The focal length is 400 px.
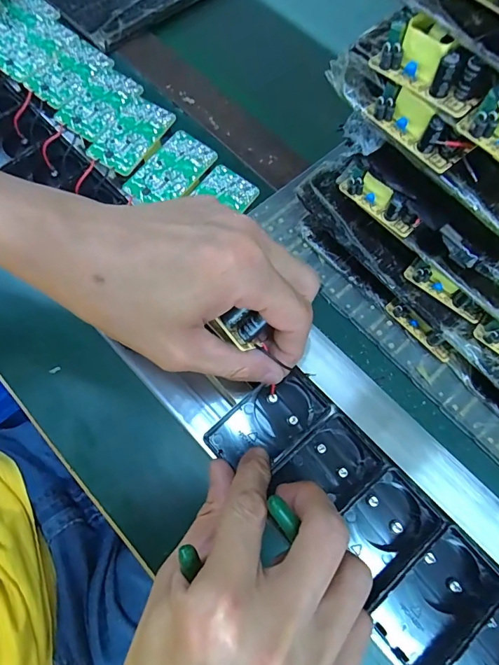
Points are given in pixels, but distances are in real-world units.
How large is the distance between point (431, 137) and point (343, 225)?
10.5 centimetres

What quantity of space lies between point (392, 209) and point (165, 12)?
0.381 m

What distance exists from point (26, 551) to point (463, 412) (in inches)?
15.29

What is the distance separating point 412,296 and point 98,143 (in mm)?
259

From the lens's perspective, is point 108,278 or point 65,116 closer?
point 108,278

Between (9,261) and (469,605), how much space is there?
293 millimetres

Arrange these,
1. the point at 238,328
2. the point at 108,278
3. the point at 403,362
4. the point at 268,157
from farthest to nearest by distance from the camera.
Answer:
the point at 268,157
the point at 403,362
the point at 238,328
the point at 108,278

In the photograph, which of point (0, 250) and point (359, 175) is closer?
point (0, 250)

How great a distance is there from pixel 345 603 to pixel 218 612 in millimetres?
58

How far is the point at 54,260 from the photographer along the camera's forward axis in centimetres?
17.3

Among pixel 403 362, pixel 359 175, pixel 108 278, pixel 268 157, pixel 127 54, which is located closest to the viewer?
pixel 108 278

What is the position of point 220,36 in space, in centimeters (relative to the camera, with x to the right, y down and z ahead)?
(-3.5, -35.4, 47.3)

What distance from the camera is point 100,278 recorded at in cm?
17.0

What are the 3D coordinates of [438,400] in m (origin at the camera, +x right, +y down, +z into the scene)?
(0.149, 0.054, 0.312)

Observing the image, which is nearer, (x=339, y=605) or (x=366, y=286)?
(x=339, y=605)

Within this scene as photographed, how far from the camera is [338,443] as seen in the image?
0.250 m

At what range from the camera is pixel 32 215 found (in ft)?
0.567

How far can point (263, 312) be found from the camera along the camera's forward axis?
0.191 m

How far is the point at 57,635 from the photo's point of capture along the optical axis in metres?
0.343

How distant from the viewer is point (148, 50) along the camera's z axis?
44.4 centimetres

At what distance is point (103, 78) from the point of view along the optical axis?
30.7 cm

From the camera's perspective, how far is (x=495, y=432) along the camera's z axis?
0.989 ft

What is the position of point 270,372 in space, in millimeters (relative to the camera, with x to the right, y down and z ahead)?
(12, 22, 222)
